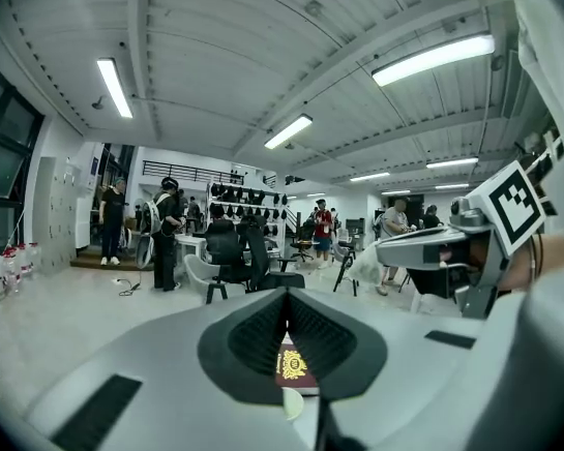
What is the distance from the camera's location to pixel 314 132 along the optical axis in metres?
2.727

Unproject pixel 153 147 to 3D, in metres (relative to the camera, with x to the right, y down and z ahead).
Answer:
(-2.974, -1.738, 2.726)

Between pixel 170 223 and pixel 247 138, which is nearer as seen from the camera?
pixel 170 223

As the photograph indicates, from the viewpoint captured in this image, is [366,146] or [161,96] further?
[366,146]

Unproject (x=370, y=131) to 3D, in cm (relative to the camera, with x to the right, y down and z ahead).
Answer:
(170.2, -175.1, 241.5)

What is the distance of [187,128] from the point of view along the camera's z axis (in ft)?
8.336

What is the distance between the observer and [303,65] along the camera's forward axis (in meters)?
1.225

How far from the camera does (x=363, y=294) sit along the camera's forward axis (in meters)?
2.260

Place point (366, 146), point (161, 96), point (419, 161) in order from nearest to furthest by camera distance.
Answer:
1. point (161, 96)
2. point (366, 146)
3. point (419, 161)

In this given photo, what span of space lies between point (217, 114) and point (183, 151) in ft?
5.212

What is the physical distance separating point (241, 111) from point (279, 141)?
823 millimetres

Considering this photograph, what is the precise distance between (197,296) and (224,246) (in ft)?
2.684

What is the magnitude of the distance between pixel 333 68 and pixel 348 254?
2.416m

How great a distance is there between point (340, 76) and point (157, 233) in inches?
121.09

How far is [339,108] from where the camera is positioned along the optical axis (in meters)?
1.915

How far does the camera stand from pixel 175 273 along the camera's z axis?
256.4 cm

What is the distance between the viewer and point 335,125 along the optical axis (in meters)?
2.404

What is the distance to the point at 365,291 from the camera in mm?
2344

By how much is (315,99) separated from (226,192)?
249.3 cm

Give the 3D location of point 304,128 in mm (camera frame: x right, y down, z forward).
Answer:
(434, -1824, 2605)

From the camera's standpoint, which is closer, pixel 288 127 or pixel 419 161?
pixel 288 127

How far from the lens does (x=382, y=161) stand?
11.871 ft

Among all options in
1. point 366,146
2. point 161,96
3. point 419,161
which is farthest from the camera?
point 419,161
